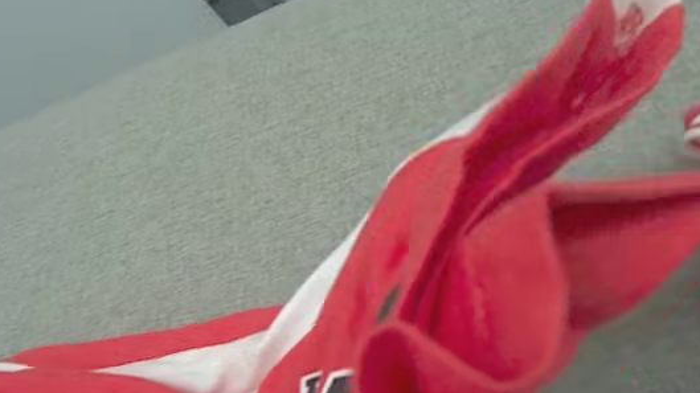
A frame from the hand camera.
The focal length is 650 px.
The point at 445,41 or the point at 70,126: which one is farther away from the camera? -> The point at 70,126
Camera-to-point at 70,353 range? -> Around 10 inches
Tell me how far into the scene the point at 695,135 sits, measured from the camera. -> Around 7 inches
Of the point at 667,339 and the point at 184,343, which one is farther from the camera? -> The point at 184,343
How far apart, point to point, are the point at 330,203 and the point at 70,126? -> Around 7 inches
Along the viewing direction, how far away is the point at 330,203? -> Around 10 inches
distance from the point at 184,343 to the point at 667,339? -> Around 7 inches
